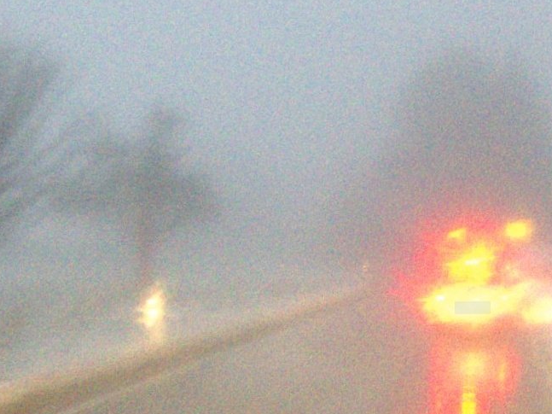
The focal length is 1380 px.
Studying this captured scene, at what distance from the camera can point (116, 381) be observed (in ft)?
54.0

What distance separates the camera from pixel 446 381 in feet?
86.1

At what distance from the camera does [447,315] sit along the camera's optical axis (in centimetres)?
2637

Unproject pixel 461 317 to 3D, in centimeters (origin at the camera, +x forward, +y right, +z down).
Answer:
(2625, 355, 203)

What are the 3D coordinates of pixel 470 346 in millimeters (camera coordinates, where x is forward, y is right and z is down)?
(26223, 3733, 2566)

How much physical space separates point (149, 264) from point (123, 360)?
9.39 feet

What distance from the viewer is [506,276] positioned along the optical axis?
26.4 metres

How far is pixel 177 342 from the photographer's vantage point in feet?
71.9

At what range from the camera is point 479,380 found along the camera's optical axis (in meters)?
26.2

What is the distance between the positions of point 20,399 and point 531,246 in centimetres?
5119

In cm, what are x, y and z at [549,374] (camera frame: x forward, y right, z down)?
(1779, 357, 209)

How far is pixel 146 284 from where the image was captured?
2103 centimetres

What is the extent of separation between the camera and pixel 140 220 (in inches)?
829

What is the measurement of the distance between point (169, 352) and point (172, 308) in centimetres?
70

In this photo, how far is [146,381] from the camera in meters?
16.3
